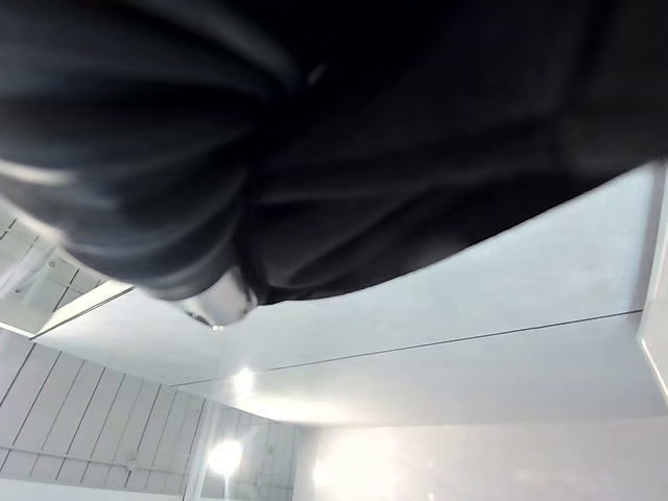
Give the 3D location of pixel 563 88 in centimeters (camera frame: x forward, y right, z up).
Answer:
(8.1, 6.2, 4.5)

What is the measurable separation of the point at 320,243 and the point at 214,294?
0.04 meters

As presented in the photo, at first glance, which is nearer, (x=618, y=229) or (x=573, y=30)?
(x=573, y=30)

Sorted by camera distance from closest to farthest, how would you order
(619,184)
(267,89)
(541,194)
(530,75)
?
(267,89)
(530,75)
(541,194)
(619,184)

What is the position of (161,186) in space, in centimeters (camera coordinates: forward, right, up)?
(6.2, -3.2, 1.5)

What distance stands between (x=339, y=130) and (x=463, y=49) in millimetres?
36

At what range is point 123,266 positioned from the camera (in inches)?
3.05

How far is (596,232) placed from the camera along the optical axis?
522mm

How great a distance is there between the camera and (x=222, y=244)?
8.1cm

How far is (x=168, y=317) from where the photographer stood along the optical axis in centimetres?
99.0

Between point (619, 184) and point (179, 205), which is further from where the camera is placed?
point (619, 184)

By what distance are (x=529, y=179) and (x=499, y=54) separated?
4.1 centimetres

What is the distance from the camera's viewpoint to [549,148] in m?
0.09

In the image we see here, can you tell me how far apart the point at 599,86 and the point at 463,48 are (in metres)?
0.04

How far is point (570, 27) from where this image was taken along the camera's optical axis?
7.0cm

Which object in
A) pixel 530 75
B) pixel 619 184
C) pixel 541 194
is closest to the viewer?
pixel 530 75

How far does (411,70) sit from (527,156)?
1.78 inches

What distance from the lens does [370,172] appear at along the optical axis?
0.235ft

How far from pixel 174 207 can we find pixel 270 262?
29 mm

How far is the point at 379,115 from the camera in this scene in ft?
0.22

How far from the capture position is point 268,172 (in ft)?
0.24

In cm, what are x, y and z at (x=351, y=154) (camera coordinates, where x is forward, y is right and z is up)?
(6.9, 0.6, 2.4)
